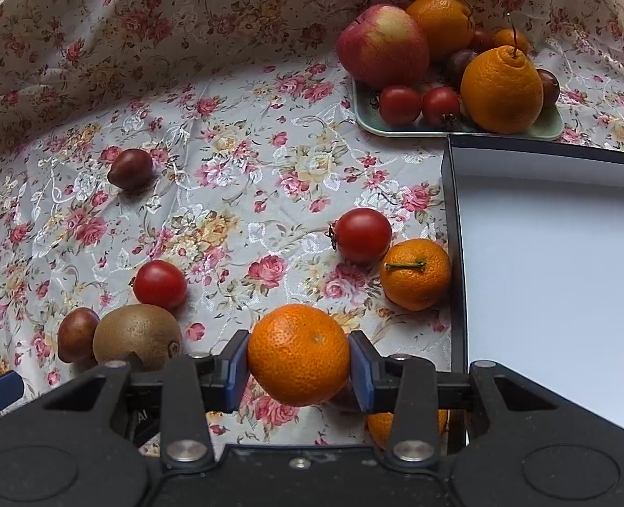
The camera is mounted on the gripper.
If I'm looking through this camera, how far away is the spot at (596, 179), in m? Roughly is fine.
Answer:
0.24 m
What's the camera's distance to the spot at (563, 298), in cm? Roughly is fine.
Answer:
22 cm
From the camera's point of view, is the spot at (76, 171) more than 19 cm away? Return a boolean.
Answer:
true
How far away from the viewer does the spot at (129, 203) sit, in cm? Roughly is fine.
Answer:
30 cm
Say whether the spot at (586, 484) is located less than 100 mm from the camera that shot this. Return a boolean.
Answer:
true
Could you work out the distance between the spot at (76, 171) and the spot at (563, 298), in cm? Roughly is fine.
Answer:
43 cm
